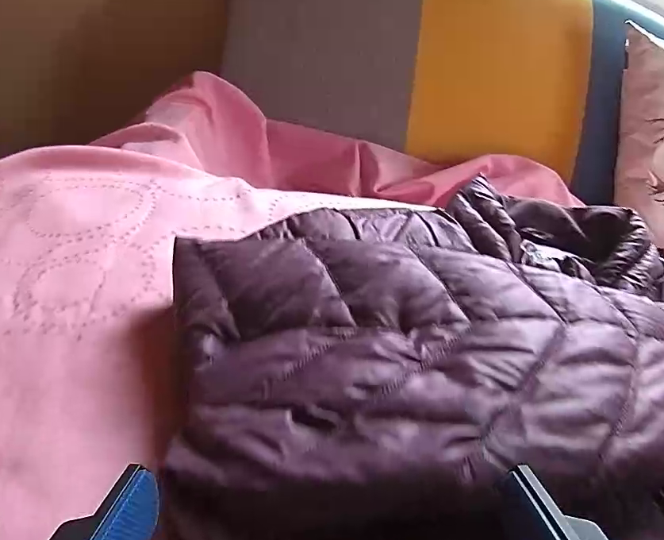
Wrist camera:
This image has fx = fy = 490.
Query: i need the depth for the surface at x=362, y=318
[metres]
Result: I'd say 0.221 m.
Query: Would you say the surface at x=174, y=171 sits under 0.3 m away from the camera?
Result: nope
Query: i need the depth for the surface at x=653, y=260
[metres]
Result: 0.337 m from the camera.
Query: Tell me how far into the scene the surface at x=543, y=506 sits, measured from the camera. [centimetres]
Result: Depth: 8.7 cm.
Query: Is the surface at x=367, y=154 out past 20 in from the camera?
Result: yep
